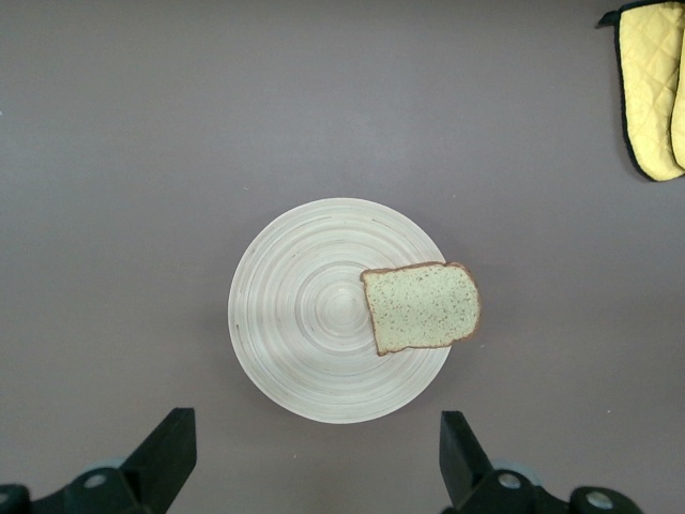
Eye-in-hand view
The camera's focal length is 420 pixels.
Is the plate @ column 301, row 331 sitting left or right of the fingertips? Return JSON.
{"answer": "left"}
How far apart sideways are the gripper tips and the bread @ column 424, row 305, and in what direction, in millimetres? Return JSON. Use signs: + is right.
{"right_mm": 109}
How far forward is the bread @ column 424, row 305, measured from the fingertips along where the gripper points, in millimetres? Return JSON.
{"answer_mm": 362}
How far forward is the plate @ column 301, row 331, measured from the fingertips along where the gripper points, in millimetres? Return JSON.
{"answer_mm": 400}
